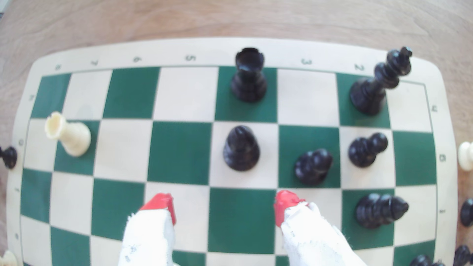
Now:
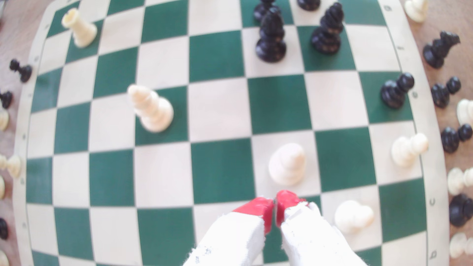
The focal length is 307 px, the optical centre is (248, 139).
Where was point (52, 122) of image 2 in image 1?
[47, 238]
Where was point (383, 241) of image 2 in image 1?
out of view
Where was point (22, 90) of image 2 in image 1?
[7, 174]
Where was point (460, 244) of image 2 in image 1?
out of view
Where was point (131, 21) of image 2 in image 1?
[134, 136]
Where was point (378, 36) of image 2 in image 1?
[426, 197]
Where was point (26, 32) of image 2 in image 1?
[10, 89]
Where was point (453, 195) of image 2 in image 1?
out of view
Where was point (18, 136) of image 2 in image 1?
[10, 231]
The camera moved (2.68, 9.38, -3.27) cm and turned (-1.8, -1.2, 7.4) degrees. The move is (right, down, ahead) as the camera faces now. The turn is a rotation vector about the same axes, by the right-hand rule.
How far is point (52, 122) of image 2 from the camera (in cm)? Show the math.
Same point in image 1: (47, 238)
Lens distortion: too large to triangulate
Depth ≈ 18.8 cm
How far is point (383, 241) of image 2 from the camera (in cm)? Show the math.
Same point in image 1: out of view, so can't triangulate
Depth ≈ 16.1 cm
